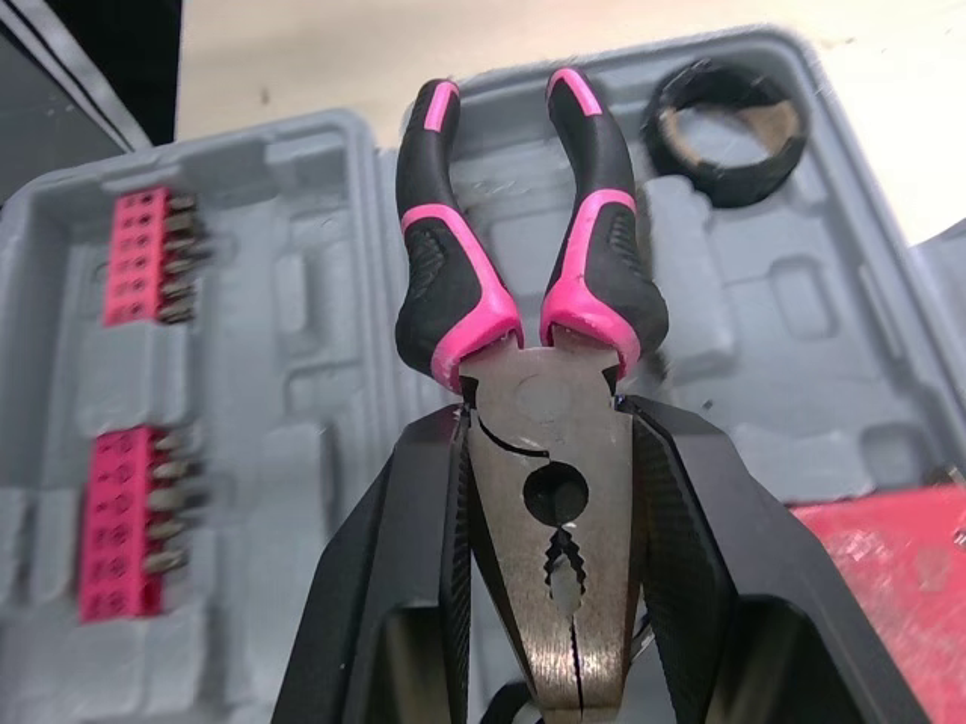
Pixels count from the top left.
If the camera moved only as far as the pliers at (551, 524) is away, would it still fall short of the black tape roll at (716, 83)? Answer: yes
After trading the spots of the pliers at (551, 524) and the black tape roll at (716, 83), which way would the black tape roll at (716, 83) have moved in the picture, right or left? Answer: left
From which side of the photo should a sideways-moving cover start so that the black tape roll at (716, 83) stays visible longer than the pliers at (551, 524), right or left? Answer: left
